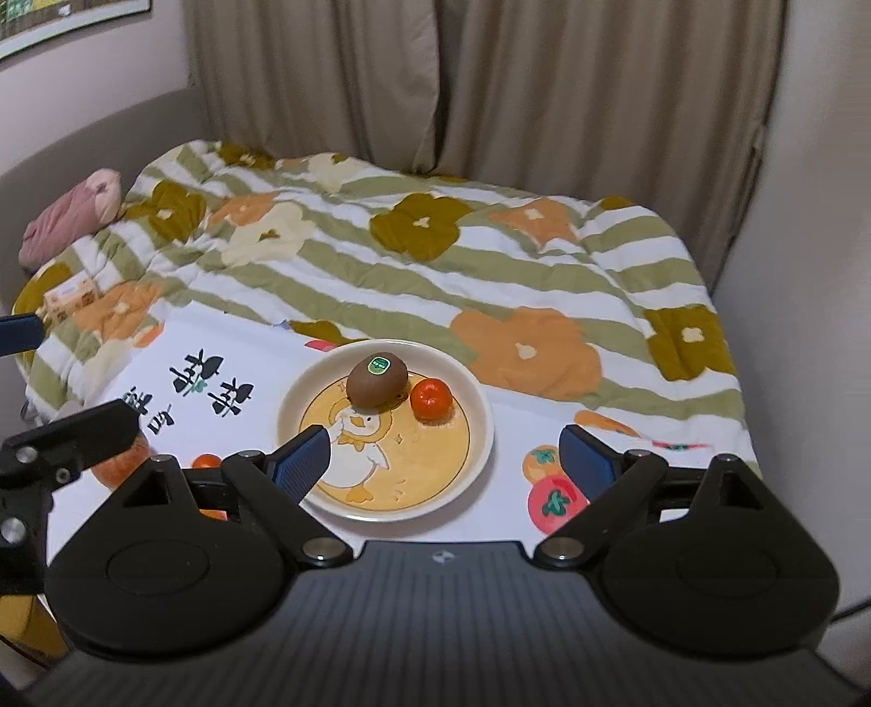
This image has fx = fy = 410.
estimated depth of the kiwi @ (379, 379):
14.6 inches
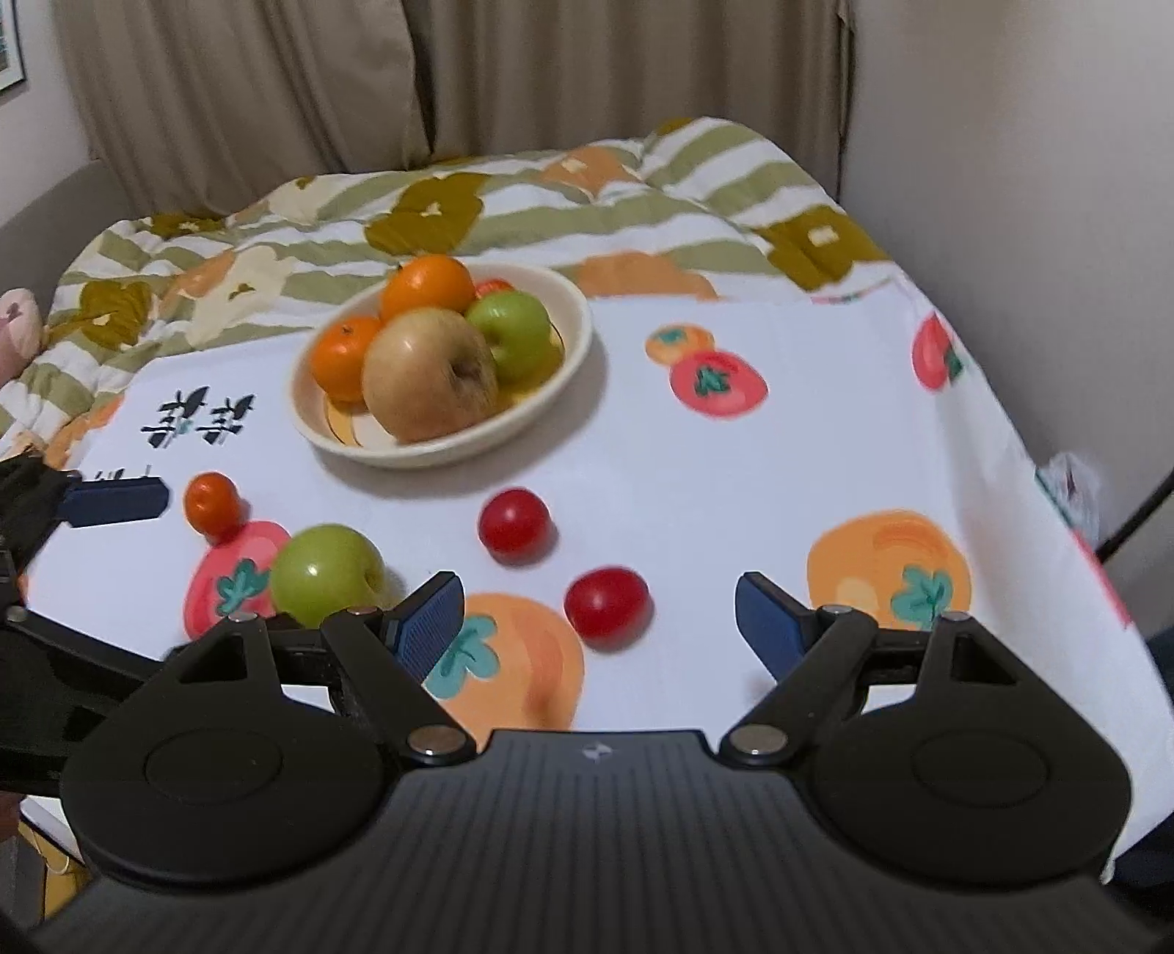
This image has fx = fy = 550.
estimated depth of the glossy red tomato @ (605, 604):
8.1 inches
